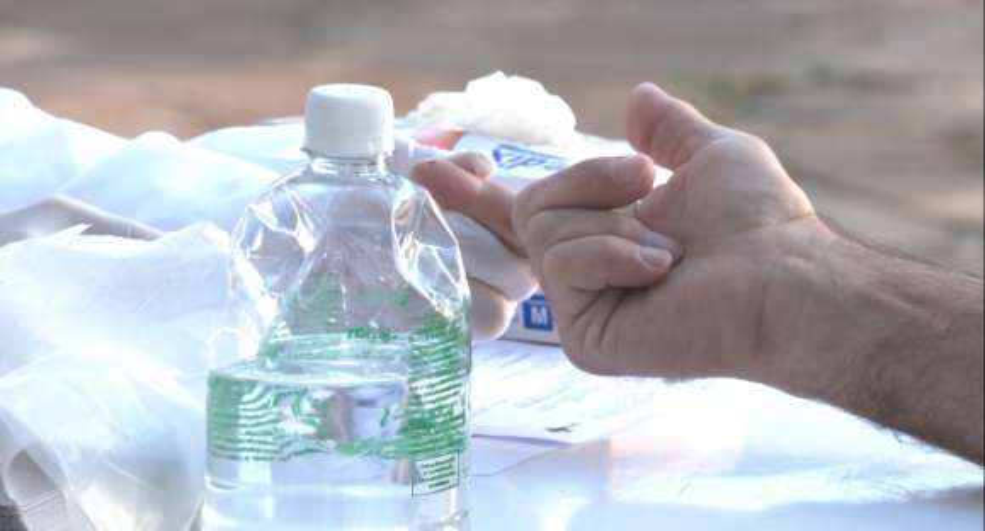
wondering how long the green label on bottle is
[1] 5.5in [2] 3.3in
2
Give me the width of the white bottle cap, please.
[1] 1.1in [2] 2.1in [3] 0.6in
1
Estimate how far from the lens the green label on bottle is.
[1] 37.1in [2] 77.3in
1
